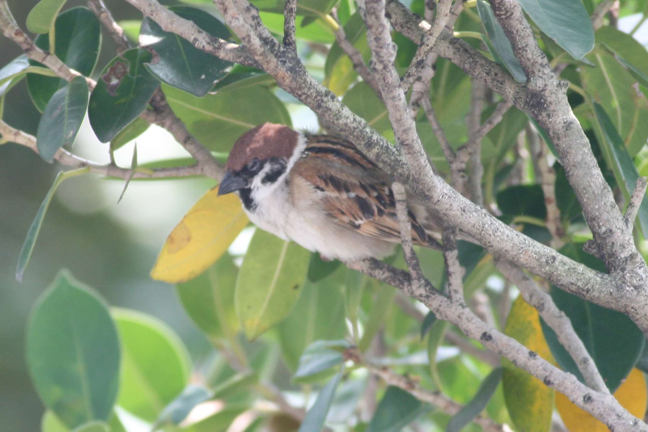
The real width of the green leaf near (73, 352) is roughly 3.7cm.
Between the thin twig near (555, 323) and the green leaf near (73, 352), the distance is 19.7cm.
